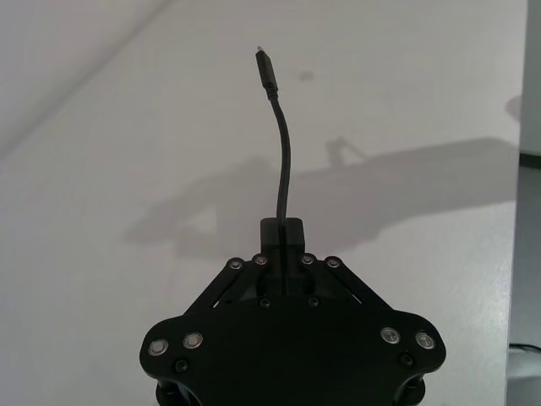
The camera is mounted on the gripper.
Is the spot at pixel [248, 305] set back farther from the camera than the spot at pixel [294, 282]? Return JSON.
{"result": false}
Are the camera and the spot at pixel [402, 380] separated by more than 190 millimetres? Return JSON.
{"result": false}
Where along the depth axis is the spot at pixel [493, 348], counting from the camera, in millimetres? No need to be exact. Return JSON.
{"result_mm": 192}
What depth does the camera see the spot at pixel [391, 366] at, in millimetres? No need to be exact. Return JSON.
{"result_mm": 95}
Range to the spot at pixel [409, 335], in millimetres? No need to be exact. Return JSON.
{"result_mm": 105}
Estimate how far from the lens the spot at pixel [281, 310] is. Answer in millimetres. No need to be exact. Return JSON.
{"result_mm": 114}
